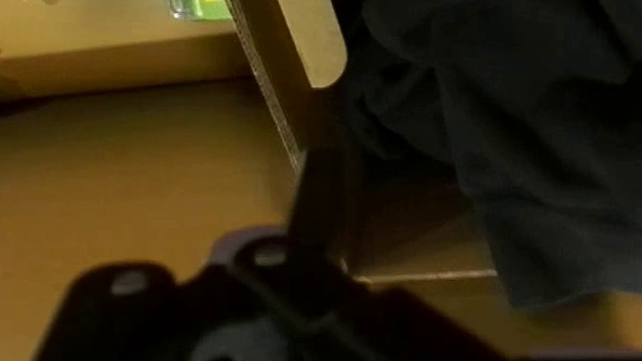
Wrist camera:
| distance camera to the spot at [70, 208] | 59.9 cm |
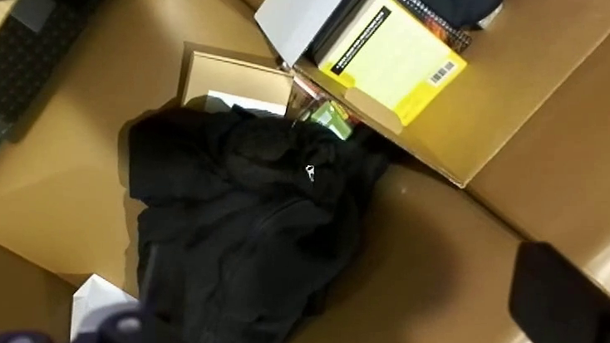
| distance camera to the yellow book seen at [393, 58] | 97.7 cm |
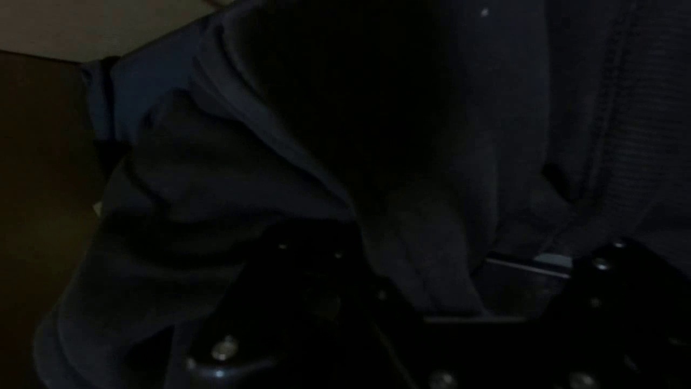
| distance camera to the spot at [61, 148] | 25.8 cm |
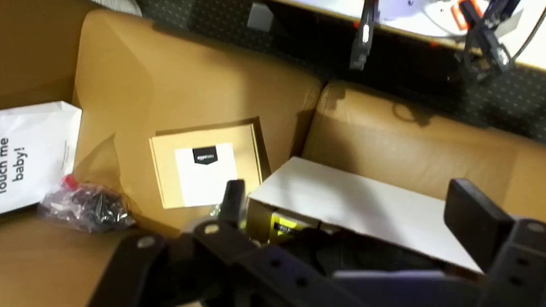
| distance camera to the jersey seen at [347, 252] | 61.5 cm |
